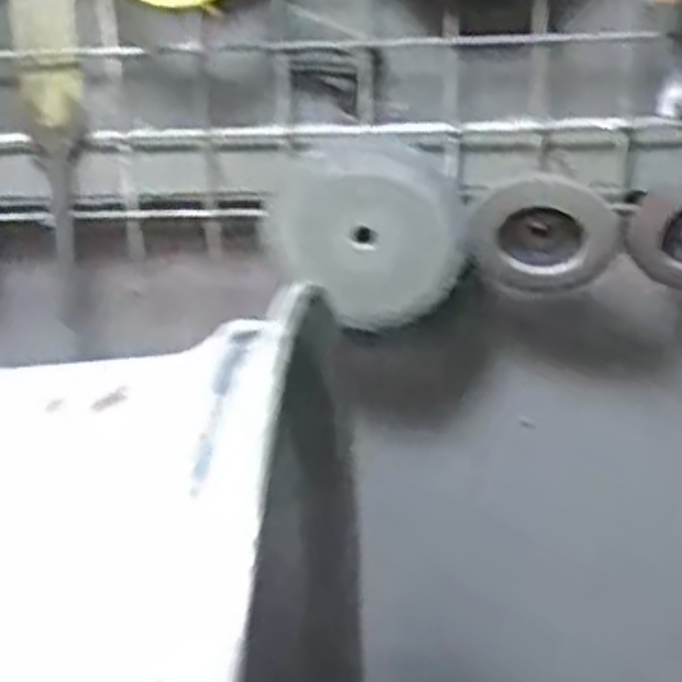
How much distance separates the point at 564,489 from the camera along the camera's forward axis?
0.901 meters

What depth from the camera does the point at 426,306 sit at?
2.483 feet

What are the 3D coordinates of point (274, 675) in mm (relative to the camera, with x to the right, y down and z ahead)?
(-40, 199, 677)

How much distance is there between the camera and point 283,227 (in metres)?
0.738

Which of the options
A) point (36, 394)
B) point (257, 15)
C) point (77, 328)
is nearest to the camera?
point (36, 394)

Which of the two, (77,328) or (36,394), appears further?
(77,328)

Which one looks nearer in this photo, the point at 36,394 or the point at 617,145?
the point at 36,394

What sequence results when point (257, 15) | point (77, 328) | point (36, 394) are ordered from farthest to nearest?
1. point (77, 328)
2. point (257, 15)
3. point (36, 394)

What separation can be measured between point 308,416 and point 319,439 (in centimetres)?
2.1

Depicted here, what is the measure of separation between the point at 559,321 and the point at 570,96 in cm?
19.3

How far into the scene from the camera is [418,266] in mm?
740

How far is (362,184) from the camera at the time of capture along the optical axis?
0.721 m

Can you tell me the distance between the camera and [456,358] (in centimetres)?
83.6

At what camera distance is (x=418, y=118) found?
712 mm

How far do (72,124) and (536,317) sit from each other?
0.358 m

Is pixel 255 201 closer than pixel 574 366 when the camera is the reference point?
Yes

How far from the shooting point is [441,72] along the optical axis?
27.60 inches

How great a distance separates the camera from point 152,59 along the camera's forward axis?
72.4cm

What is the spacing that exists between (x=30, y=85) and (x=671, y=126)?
0.414 meters

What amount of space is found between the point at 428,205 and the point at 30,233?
0.280 m

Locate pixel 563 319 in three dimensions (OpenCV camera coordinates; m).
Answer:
(0.165, -0.016, 0.831)

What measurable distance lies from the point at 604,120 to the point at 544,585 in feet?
1.338

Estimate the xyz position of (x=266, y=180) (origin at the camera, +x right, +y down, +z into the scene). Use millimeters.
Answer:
(-49, -105, 731)
